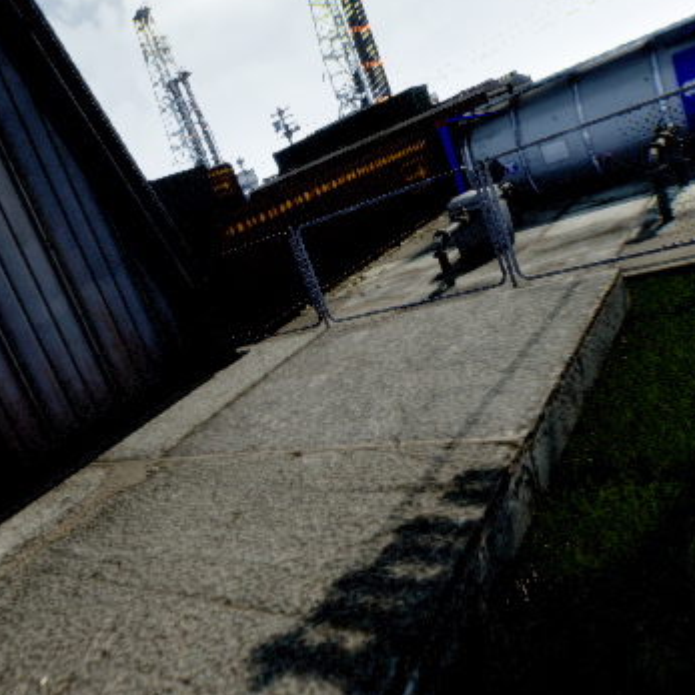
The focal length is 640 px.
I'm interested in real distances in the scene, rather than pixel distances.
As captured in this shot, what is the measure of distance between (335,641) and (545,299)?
18.9ft

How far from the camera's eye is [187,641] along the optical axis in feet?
13.1

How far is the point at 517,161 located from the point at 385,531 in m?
15.2

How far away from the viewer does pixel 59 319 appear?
8.72 m

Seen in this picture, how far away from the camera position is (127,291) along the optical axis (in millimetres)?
9830

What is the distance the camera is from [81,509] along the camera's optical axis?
683cm

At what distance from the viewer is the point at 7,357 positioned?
7.98 meters

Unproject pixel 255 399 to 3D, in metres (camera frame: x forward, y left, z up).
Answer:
(8.56, 1.28, -0.71)

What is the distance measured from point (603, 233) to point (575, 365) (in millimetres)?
7049

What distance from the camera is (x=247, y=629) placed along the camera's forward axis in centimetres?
393

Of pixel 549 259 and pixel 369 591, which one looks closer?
pixel 369 591

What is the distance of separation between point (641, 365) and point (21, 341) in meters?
7.43

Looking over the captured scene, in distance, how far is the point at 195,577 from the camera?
15.4 feet

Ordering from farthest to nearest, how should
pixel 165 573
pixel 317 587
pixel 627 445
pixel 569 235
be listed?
pixel 569 235 > pixel 627 445 > pixel 165 573 > pixel 317 587

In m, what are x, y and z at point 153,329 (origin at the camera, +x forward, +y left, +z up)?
(10.16, 3.21, 0.29)

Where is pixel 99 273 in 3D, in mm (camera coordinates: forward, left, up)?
(9432, 3854, 1138)

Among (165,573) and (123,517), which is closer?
(165,573)

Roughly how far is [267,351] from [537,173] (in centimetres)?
1033

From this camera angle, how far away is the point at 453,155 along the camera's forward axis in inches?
727

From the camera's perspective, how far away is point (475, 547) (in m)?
4.21

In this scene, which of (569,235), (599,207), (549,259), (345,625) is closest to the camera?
(345,625)

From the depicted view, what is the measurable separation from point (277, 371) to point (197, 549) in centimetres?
461

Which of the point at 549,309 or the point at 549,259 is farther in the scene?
the point at 549,259
